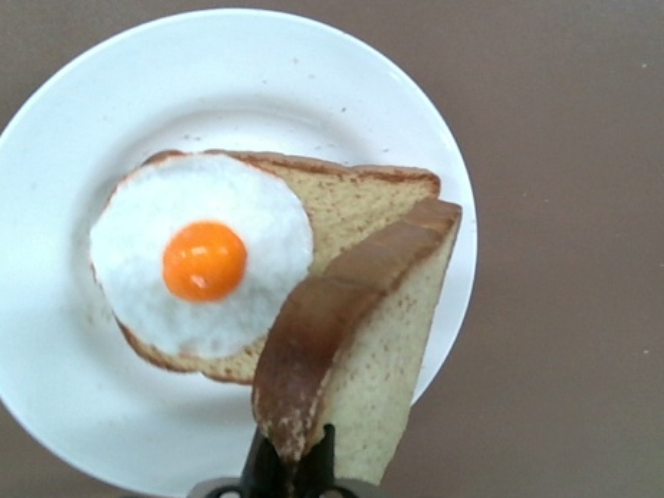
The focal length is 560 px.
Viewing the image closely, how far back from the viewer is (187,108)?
245 millimetres

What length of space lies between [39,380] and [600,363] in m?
0.322

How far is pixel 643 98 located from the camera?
1.046ft

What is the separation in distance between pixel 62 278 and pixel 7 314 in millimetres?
26

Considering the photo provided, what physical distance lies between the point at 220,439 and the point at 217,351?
0.187 feet

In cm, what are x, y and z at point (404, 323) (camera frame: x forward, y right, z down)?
(18.5, 2.4, 2.5)

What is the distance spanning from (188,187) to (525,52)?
0.192 meters

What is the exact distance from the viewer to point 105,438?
25.6 cm

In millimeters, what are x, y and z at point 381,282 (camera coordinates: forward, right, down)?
(166, 15, 10)

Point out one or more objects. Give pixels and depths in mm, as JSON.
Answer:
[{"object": "egg slice", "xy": [207, 261], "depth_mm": 229}, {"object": "plate", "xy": [29, 340], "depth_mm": 241}]

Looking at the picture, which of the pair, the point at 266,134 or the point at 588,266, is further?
the point at 588,266

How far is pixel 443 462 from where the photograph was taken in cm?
34.4

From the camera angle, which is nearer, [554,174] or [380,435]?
[380,435]

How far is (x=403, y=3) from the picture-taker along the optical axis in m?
0.277

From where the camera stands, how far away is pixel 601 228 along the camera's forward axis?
13.05 inches

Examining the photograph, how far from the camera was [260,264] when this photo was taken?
0.239 m

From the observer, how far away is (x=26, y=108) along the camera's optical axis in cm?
22.0

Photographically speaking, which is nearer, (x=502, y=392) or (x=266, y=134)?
(x=266, y=134)
